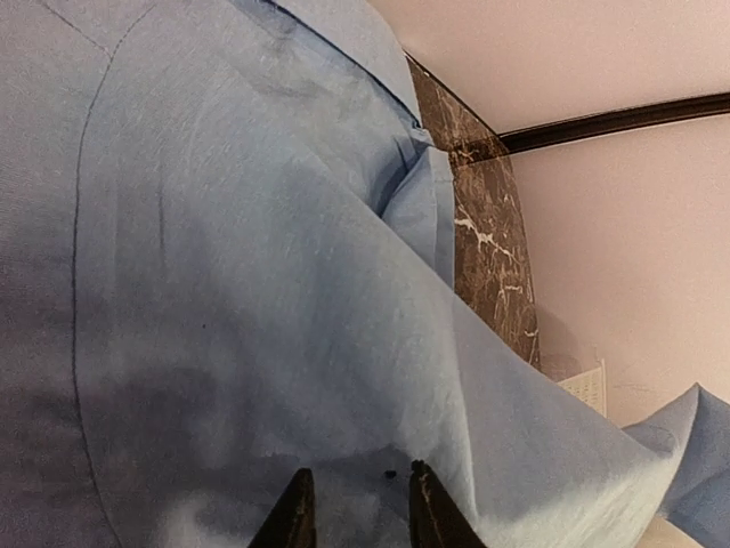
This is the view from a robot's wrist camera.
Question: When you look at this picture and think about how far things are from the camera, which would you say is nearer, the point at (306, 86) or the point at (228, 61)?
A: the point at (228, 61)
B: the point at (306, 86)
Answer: A

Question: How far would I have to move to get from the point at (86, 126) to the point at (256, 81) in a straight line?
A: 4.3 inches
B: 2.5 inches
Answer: B

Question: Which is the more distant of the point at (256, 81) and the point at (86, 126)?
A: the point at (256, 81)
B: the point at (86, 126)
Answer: A

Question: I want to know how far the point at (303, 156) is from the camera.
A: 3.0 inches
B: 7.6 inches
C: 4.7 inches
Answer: C

